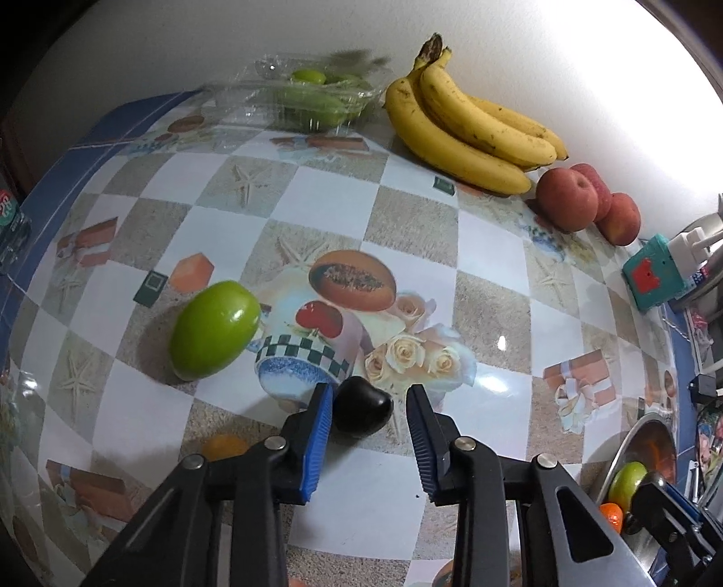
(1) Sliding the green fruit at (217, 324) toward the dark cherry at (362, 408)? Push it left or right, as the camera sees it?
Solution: Right
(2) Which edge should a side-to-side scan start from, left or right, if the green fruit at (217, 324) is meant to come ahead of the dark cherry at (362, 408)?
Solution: Left
